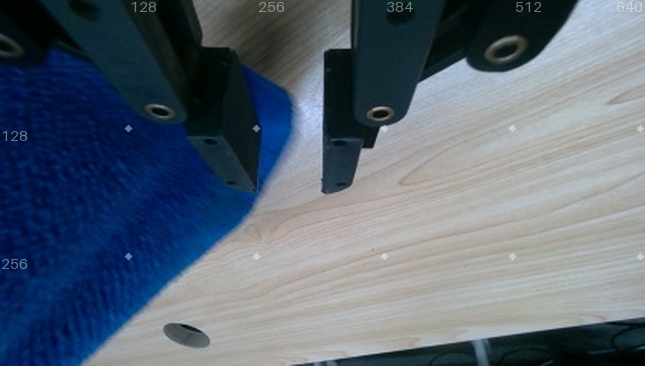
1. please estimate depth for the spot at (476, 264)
21.8 centimeters.
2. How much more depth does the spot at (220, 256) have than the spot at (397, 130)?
8.4 centimeters.
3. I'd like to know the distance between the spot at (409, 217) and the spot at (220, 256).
14.5 centimeters.
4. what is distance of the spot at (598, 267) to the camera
20.5 centimeters.
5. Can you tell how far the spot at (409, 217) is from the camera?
20.1 centimeters.
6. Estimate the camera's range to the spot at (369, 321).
27.6 centimeters.
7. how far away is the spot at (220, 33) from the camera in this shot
14.9 centimeters.
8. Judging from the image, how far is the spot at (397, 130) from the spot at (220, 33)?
9.6 centimeters.
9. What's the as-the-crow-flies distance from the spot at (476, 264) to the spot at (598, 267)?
7.2 centimeters.
